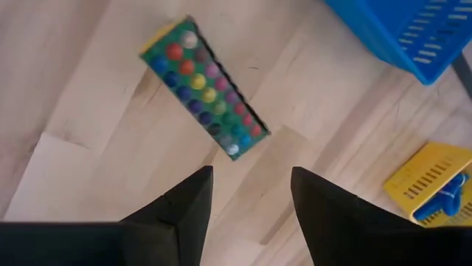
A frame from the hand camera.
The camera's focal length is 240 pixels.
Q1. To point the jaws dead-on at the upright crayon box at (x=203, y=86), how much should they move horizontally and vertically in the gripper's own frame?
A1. Left 25 mm, then up 37 mm

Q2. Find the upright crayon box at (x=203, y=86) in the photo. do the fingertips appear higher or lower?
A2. Lower

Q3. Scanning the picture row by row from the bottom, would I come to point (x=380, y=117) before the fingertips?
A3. No

